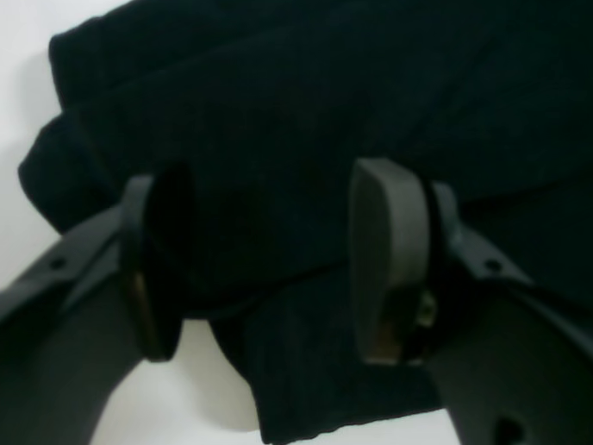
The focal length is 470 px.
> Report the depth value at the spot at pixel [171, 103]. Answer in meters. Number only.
0.153
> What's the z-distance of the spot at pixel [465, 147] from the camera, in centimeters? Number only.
14.7
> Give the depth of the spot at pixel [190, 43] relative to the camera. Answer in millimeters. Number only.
154
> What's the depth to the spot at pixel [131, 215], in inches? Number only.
3.5
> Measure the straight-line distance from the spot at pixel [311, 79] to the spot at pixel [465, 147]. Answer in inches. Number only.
2.1
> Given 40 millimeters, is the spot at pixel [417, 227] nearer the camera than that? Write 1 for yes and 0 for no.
0
